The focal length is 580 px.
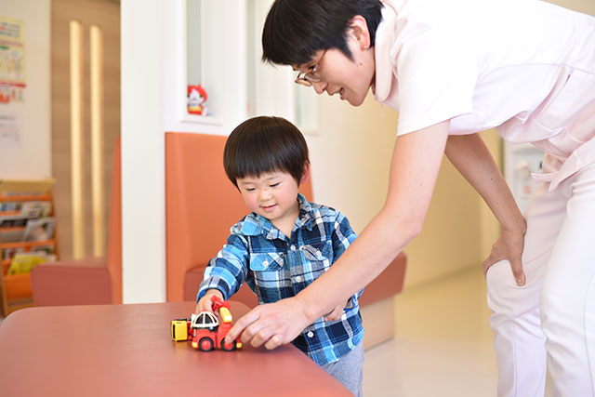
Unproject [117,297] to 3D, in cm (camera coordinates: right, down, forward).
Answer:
(-80, 44, 261)

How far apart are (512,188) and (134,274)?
10.6 feet

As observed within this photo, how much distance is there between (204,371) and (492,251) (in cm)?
97

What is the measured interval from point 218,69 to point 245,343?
2262 mm

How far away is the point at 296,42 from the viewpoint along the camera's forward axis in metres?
1.10

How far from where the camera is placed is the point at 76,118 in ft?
17.2

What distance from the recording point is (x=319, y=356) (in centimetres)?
122

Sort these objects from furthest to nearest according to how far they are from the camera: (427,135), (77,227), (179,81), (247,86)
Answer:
(77,227), (247,86), (179,81), (427,135)

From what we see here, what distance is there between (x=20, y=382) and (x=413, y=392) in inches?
72.1

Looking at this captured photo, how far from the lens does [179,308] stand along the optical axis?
1.13 metres

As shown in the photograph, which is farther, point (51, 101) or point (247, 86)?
point (51, 101)

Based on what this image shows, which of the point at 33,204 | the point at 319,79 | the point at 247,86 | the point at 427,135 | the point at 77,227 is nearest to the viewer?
the point at 427,135

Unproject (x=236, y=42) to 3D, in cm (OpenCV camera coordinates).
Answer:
(-31, -78, 293)

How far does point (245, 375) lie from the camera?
28.0 inches

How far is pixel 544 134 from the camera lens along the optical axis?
48.1 inches

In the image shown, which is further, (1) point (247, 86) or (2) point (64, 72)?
(2) point (64, 72)

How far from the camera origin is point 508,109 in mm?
1147

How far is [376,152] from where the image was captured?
4137 millimetres

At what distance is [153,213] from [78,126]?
3.15m

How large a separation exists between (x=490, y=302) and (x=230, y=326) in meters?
0.84

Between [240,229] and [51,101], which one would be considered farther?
[51,101]

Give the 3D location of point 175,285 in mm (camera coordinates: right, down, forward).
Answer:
(-511, 365, 2441)

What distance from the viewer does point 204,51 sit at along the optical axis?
2938 millimetres
